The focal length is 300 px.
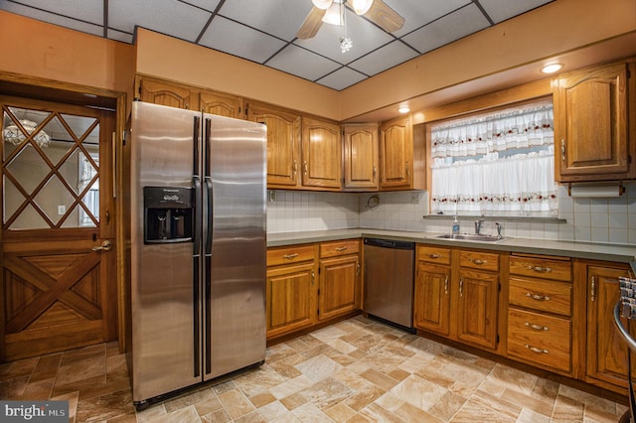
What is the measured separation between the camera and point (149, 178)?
71.6 inches

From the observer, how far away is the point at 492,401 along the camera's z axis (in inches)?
75.0

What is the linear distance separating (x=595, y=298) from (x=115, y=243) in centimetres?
370

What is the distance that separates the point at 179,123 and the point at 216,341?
147 cm

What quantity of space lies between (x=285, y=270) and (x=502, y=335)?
179cm

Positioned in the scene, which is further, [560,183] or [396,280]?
[396,280]

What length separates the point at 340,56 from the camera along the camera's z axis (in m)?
2.78

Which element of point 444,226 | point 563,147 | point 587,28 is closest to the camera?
point 587,28

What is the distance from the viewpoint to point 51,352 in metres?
2.54

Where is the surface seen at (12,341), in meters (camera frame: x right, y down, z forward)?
(-2.44, 1.04, 2.42)

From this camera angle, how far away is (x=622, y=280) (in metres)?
1.27

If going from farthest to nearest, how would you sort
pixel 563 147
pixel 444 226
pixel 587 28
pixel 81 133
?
1. pixel 444 226
2. pixel 81 133
3. pixel 563 147
4. pixel 587 28

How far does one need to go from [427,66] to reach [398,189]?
1242 millimetres

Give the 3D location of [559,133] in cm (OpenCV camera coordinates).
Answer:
(180, -58, 225)

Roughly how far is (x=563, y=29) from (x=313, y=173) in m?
2.28

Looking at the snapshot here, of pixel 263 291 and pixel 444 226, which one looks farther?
pixel 444 226

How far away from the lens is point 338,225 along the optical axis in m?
3.97

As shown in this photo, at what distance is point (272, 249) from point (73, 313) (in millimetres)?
1832

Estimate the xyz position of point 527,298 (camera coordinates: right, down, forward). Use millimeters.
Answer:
(1517, 631, 2193)

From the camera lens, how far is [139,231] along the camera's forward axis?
1799mm

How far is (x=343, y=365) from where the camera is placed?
236 cm

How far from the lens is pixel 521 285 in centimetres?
222

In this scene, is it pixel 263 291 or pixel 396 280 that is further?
pixel 396 280
